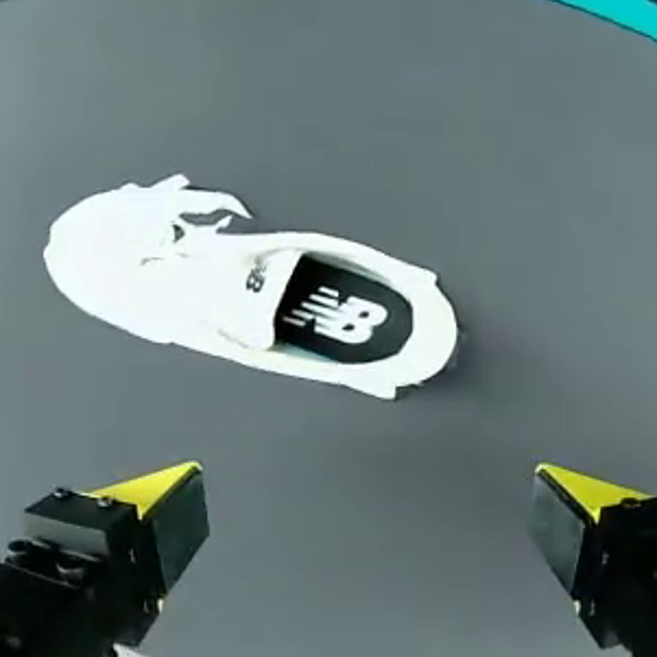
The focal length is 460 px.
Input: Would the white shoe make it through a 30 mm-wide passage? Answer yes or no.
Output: no
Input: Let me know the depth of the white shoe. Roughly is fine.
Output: roughly 284 mm
